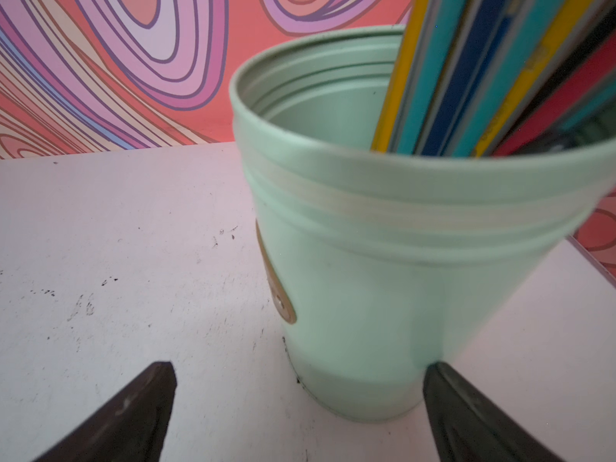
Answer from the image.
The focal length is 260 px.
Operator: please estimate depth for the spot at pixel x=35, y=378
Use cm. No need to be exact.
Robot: about 17 centimetres
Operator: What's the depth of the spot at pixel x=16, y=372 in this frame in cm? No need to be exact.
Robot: about 17 centimetres
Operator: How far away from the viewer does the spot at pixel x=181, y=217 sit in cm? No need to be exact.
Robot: about 27 centimetres
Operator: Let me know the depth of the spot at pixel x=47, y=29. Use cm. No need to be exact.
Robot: about 32 centimetres
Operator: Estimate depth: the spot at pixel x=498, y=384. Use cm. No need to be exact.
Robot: about 16 centimetres
